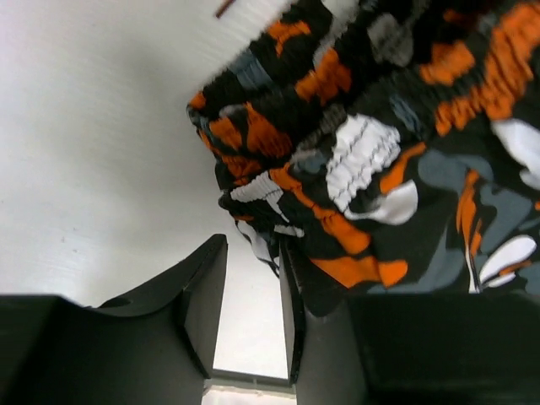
Work out how far the ruffled elastic waistband at x=363, y=151 is from the camera's viewpoint.
A) 7.7 centimeters
B) 11.2 centimeters
Answer: B) 11.2 centimeters
Work out how far the spot at x=251, y=72 is from the camera's viewpoint.
A) 8.3 centimeters
B) 14.3 centimeters
Answer: B) 14.3 centimeters
Work out how far the spot at x=340, y=94 is from the camera's viewpoint.
A) 6.5 centimeters
B) 13.8 centimeters
Answer: B) 13.8 centimeters
Work out how far the spot at x=348, y=277 is from the camera's viewpoint.
A) 3.3 centimeters
B) 13.8 centimeters
C) 6.7 centimeters
Answer: B) 13.8 centimeters
Work out how far the spot at x=470, y=16 is from the camera's viewpoint.
A) 19.7 centimeters
B) 7.4 centimeters
C) 12.1 centimeters
Answer: C) 12.1 centimeters
Work out how far the spot at x=175, y=329 is from the camera's viewpoint.
A) 6.5 centimeters
B) 3.2 centimeters
C) 4.6 centimeters
D) 2.3 centimeters
Answer: A) 6.5 centimeters
what is distance of the spot at x=391, y=197 to the camera
A) 12.3 centimeters
B) 24.8 centimeters
Answer: A) 12.3 centimeters
Quick one: depth of the spot at x=237, y=210?
A) 30.5 centimeters
B) 135.9 centimeters
C) 14.5 centimeters
D) 64.4 centimeters
Answer: C) 14.5 centimeters
